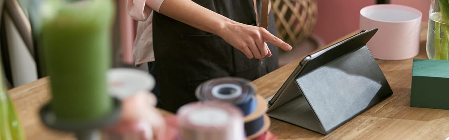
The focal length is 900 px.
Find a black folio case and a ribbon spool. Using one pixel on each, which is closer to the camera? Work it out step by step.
Black folio case: at (332, 87), depth ≈ 171.9 cm
Ribbon spool: at (229, 93), depth ≈ 136.1 cm
Depths: 136.1 < 171.9
Closer: ribbon spool
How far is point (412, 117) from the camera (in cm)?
175.0
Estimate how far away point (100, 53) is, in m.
1.168
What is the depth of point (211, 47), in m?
2.020
